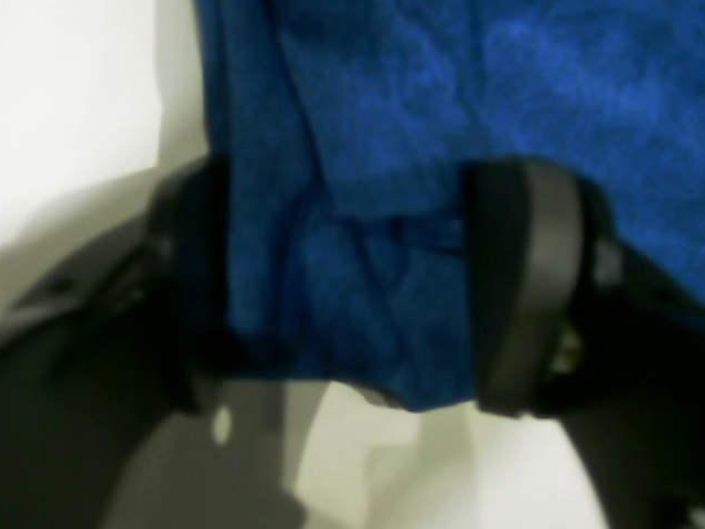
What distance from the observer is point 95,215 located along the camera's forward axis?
0.104 meters

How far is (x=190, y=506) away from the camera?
0.402 ft

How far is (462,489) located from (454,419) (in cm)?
1.9

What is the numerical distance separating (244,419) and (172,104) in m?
0.063

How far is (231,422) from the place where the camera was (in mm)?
124

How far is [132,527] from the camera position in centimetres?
11.8

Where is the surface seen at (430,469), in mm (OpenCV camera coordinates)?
(19, 49, 147)

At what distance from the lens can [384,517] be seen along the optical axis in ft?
0.469

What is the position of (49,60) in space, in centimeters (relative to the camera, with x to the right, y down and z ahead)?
(-4.9, -3.3, 9.7)

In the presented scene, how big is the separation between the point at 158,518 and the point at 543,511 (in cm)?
10.2

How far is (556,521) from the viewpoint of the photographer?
0.167 m

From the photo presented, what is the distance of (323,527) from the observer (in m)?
0.136

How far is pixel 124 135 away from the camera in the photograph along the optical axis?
0.103 m

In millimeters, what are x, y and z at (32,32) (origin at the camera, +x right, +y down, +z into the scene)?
(-51, -37, 95)

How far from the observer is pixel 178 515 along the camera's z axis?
122 millimetres
